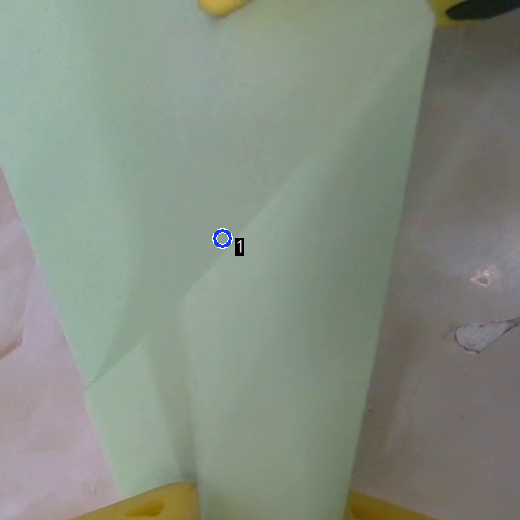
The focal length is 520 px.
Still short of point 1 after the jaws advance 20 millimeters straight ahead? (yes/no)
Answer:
Yes
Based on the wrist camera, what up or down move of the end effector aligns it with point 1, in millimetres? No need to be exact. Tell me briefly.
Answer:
Jog 40 millimeters up.
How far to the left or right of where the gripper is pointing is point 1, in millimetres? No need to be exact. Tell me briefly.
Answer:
It comes to 7 millimeters left.
